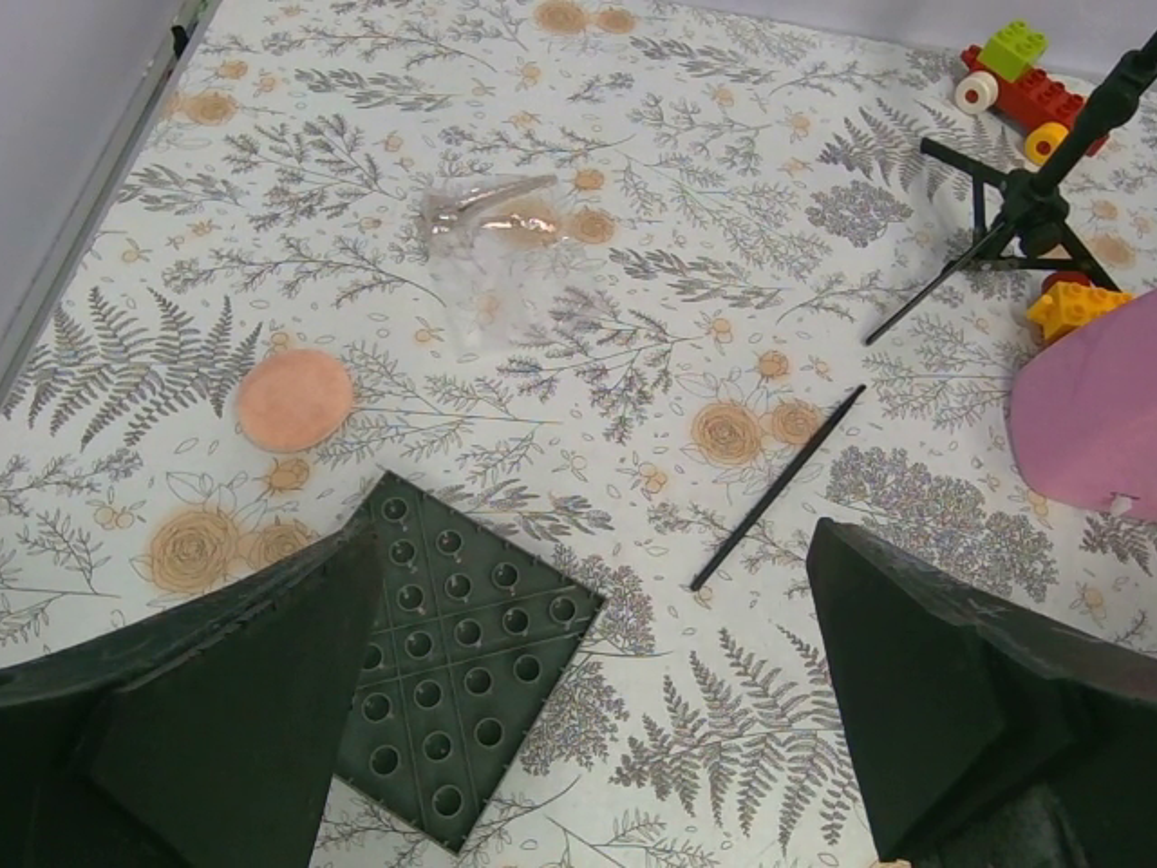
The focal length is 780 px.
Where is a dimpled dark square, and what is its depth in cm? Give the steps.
Location: (458, 651)
Edge pixels: (348, 783), (495, 534)
Apparent size = sqrt((495 - 348)^2 + (783 - 534)^2) = 289 px
Actual size ≈ 12.7 cm
Distance from the camera = focal length * actual size / apparent size = 780 * 12.7 / 289 = 34.3 cm
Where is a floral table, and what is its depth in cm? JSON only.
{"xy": [105, 217], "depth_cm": 45.4}
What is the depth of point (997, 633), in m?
0.087
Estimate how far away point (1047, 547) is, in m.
0.423
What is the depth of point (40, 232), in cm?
46.7
